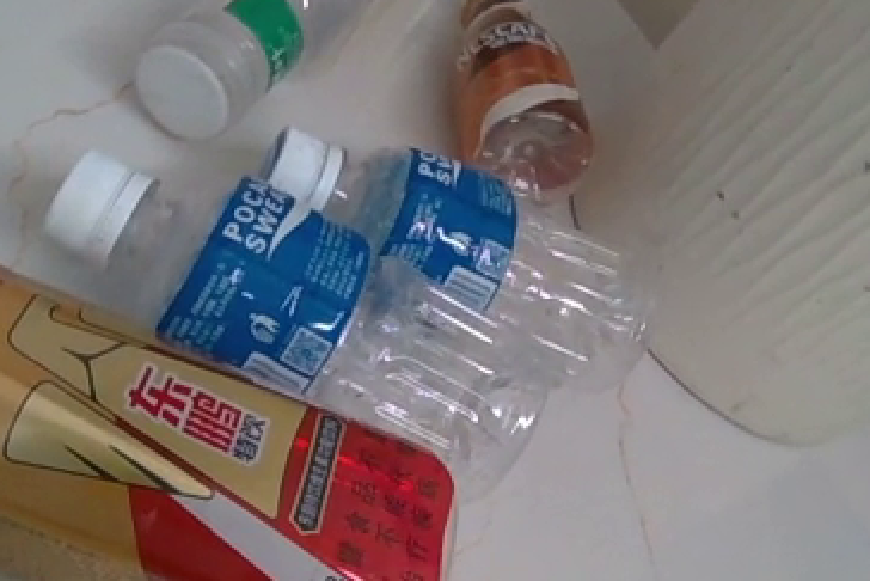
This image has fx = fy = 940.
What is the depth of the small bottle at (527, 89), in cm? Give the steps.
Real size ~ 5.6 cm
Opposite edges: (457, 89), (577, 89)
Apparent size = 577 - 457 = 120 px
Distance from the camera = focal length * real size / apparent size = 940 * 5.6 / 120 = 43.9 cm
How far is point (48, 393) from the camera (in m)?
0.21
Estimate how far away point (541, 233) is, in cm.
35.4
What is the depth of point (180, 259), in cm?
27.2
